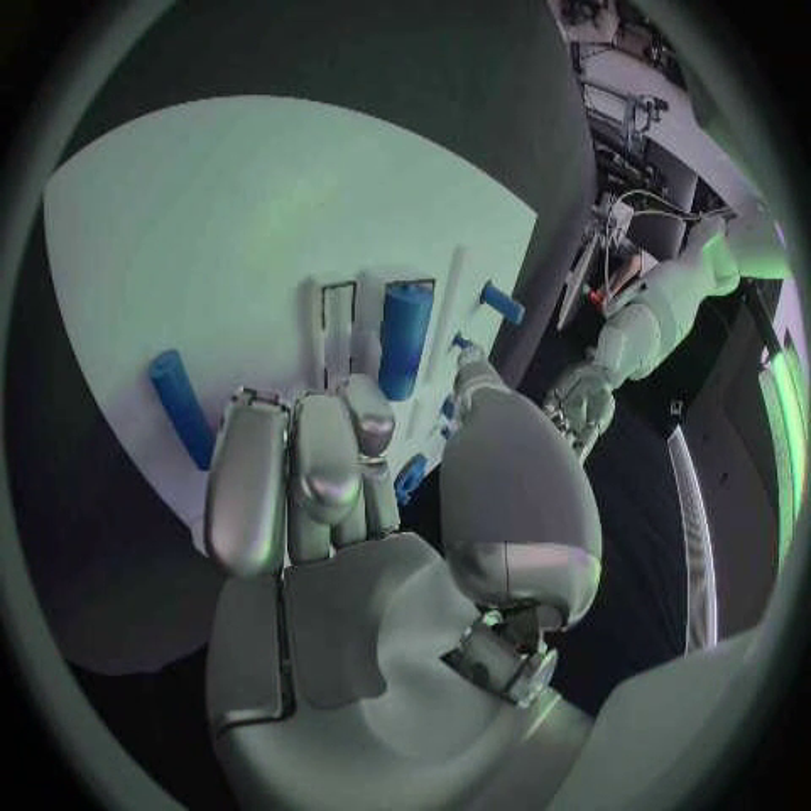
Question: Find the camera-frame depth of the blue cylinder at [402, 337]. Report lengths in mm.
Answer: 127 millimetres from the camera.

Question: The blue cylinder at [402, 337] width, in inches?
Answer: Somewhere near 1.0 inches.

